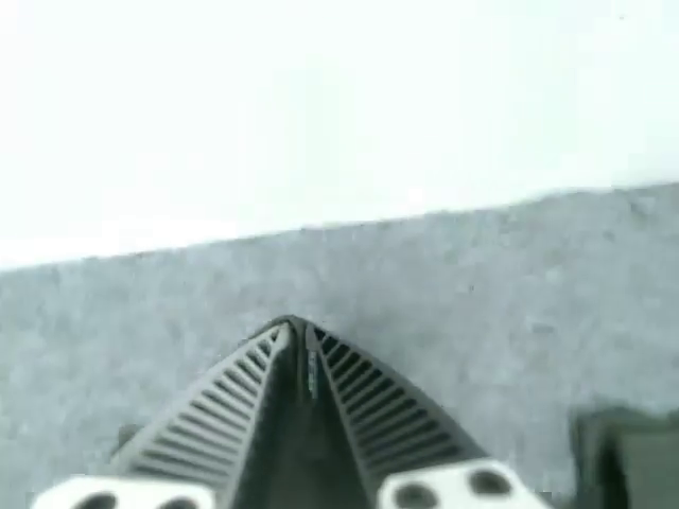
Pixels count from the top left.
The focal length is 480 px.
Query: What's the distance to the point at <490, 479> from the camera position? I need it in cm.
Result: It's 7.5 centimeters away.
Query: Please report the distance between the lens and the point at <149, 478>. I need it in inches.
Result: The depth is 3.0 inches.
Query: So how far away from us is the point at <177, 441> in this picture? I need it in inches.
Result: The camera is 3.4 inches from the point at <177, 441>.
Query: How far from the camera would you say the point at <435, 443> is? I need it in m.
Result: 0.086 meters or so.
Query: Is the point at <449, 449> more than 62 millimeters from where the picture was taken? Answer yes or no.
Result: Yes
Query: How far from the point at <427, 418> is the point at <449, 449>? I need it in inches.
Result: approx 0.3 inches
